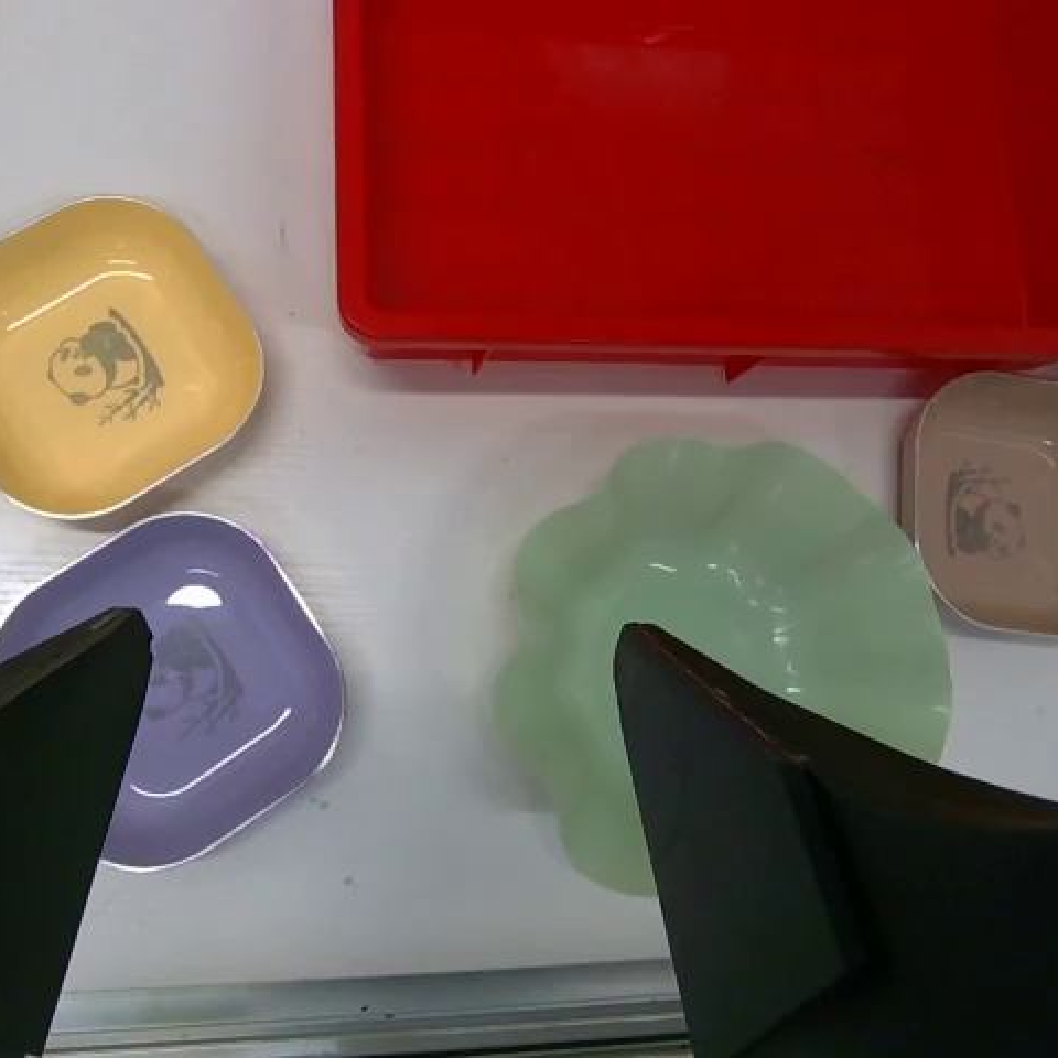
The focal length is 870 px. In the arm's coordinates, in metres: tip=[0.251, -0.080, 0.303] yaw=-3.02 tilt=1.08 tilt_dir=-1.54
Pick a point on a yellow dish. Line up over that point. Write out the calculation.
Yellow dish: pixel (91, 351)
Spot straight below the gripper: (314, 676)
Error right in the picture ≈ -0.117 m
Error up in the picture ≈ 0.163 m
Picture right, in the arm's axes = (cos(yaw), sin(yaw)) = (cos(-3.02), sin(-3.02)) = (-0.993, -0.121)
Picture up, in the arm's axes = (-sin(yaw), cos(yaw)) = (0.121, -0.993)
Move = error right × picture right + error up × picture up = -0.117 × (-0.993, -0.121) + 0.163 × (0.121, -0.993) = (0.136, -0.148) m
New position = tip + move = (0.251, -0.080) + (0.136, -0.148) = (0.387, -0.228) m
Distance to move = √(0.136² + (-0.148)²) = 0.201 m
Already lined up (within 0.02 m)? 0.201 ≥ 0.02, so no
